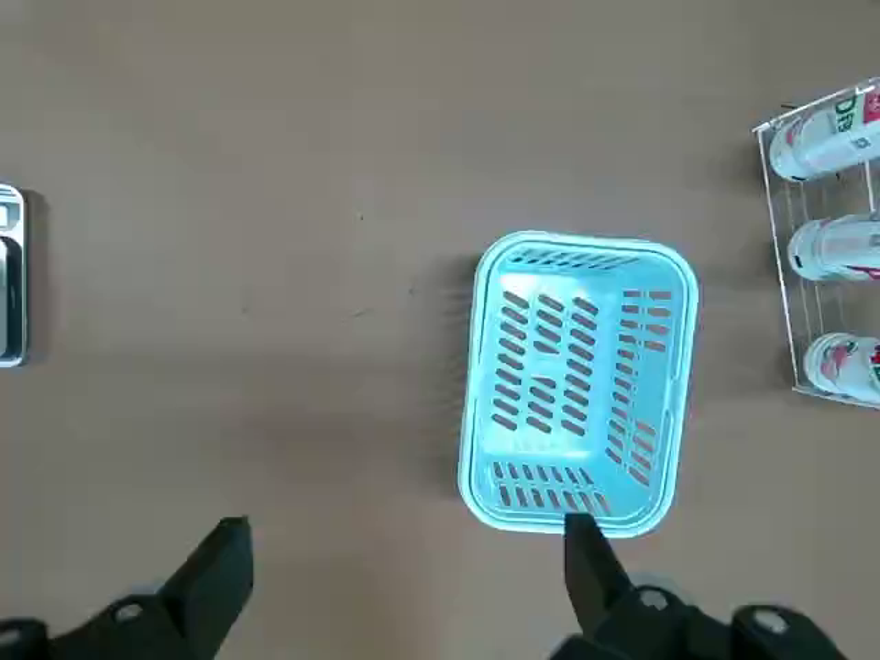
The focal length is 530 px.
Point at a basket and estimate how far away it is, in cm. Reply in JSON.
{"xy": [579, 367], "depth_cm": 61.8}
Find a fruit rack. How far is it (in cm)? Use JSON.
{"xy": [832, 305], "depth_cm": 62.4}
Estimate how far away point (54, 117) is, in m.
0.603
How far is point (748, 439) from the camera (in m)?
0.636
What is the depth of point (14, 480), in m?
0.631
